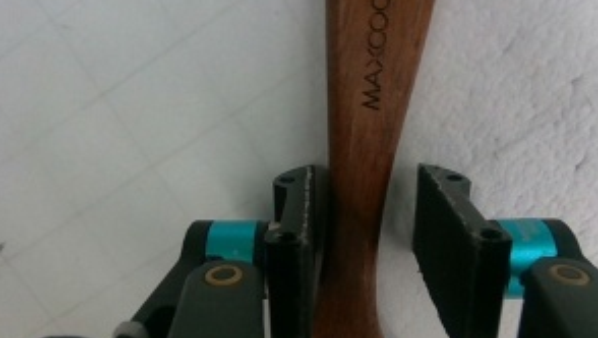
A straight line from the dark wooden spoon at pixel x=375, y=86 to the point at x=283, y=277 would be 4 cm long.
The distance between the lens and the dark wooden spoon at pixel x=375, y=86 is 8 cm.
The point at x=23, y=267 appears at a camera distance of 12 cm.
